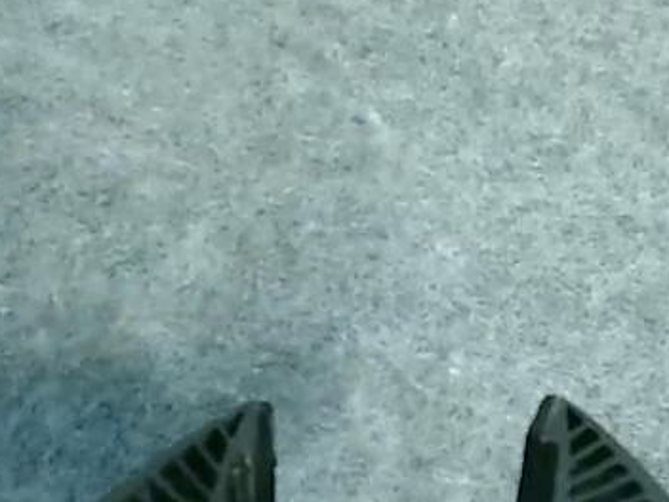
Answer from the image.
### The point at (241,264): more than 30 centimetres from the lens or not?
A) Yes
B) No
B

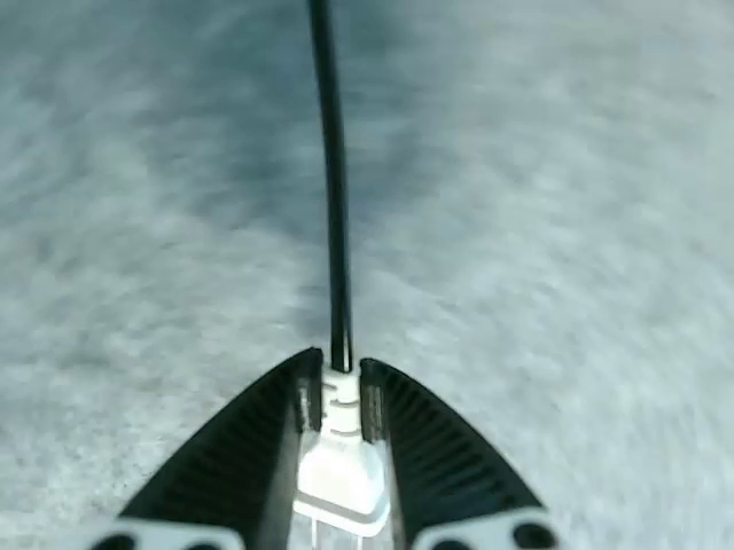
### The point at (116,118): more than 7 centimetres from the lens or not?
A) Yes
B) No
A

